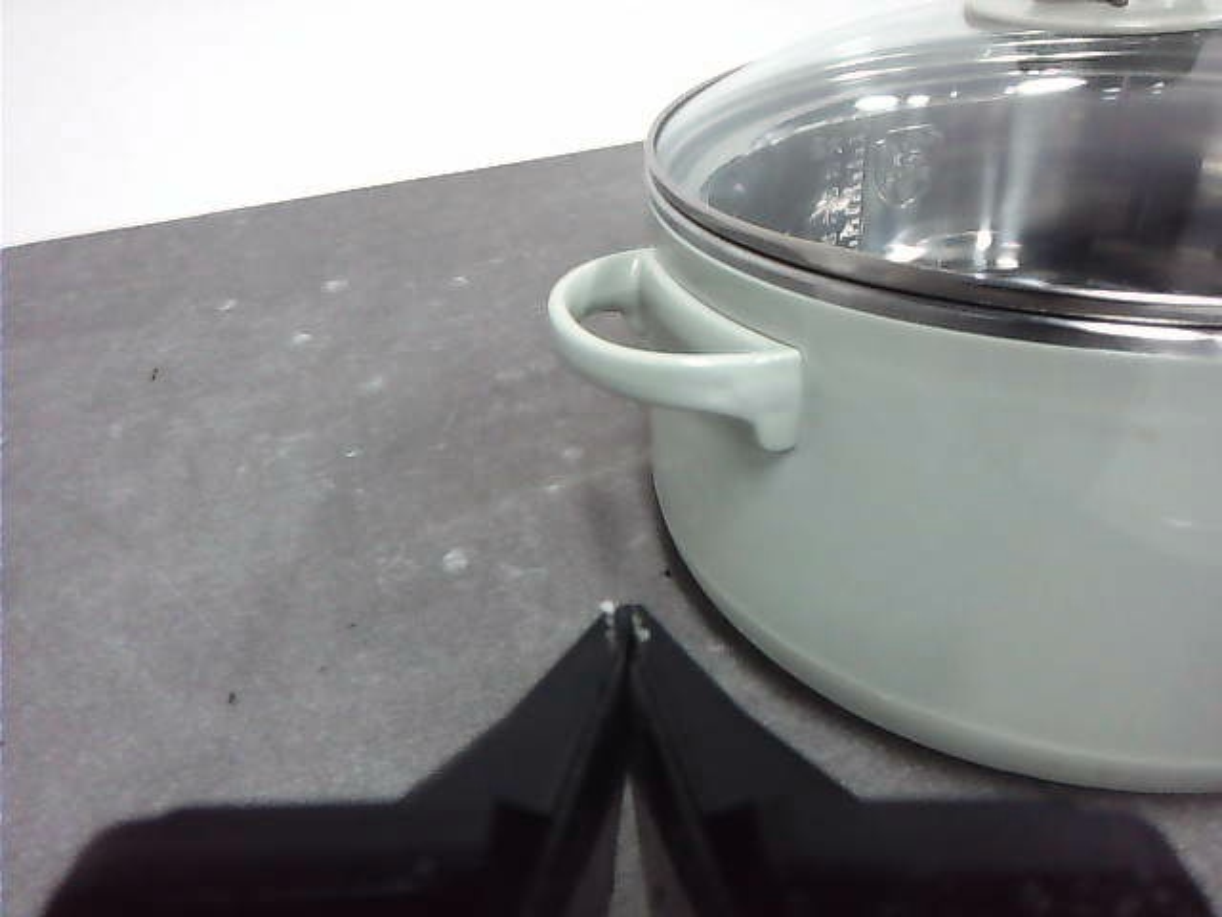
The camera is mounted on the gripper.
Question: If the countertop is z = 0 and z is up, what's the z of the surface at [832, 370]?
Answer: approx. 121 mm

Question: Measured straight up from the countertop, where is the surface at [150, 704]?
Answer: approx. 0 mm

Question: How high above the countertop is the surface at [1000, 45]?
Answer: approx. 140 mm

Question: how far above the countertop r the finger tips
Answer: approx. 115 mm

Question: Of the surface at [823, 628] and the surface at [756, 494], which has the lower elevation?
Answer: the surface at [823, 628]

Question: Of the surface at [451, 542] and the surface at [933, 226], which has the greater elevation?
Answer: the surface at [933, 226]

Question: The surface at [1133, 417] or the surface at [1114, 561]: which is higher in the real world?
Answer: the surface at [1133, 417]

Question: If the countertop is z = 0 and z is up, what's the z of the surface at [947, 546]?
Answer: approx. 87 mm

